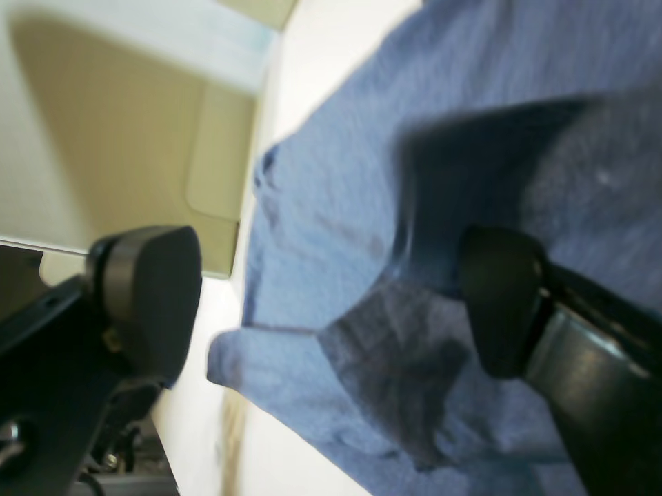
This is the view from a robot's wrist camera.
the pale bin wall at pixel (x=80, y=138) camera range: 0.509 m.
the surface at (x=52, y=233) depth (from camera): 0.494 m.
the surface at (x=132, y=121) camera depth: 0.534 m.
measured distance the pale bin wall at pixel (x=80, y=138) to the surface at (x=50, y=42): 0.124 m.
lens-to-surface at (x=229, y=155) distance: 0.579 m.
